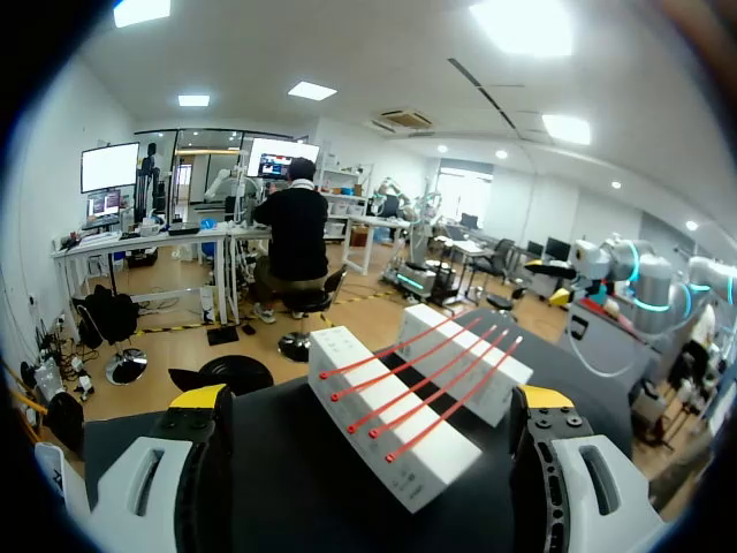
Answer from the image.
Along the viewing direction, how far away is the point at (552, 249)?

From the viewpoint of this photo, the point at (552, 249) is 3.61 metres away.

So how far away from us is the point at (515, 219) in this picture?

From where the picture was taken, the point at (515, 219) is about 4.64 metres away.

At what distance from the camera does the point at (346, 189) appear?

The camera sees the point at (346, 189) at a depth of 4.57 metres.

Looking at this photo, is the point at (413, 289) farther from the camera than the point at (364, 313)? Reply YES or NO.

YES

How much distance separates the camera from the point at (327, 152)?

Along the camera's viewing axis, the point at (327, 152) is 4.07 metres out.

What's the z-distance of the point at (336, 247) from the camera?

Looking through the camera, the point at (336, 247) is about 4.53 metres away.

